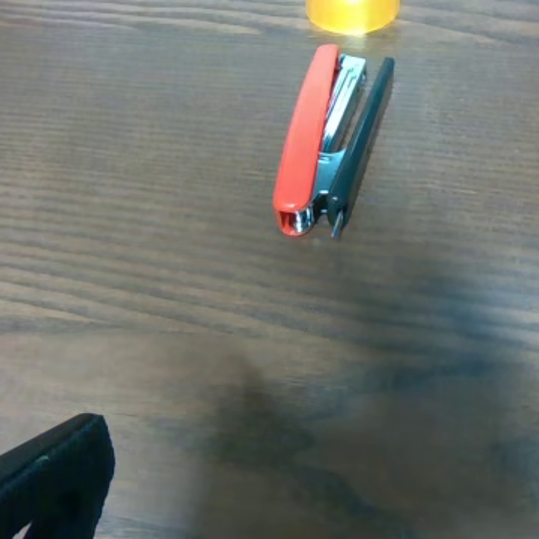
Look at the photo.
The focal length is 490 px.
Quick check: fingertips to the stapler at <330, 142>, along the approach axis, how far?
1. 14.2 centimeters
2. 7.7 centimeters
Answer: 1
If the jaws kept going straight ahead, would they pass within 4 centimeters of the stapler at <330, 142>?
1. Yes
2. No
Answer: 1
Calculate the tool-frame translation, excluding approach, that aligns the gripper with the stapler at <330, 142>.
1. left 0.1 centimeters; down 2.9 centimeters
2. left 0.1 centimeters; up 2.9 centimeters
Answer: 2
